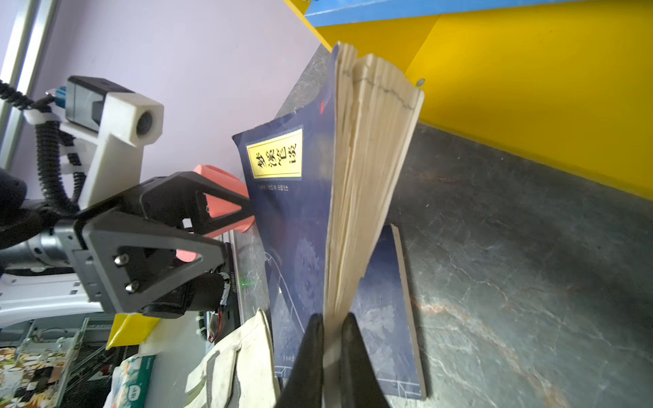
How far into the scene is point (111, 66), counting from the camera? Roughly is fine.
Answer:
17 in.
In terms of depth, which comes first from the camera: point (463, 221) or point (554, 156)?
Answer:
Point (554, 156).
Estimate depth: point (596, 334). Roughly is fine.
Answer:
5 in.
Identify whichever of point (254, 17) and point (518, 76) lies farther from the camera.
Answer:
Point (254, 17).
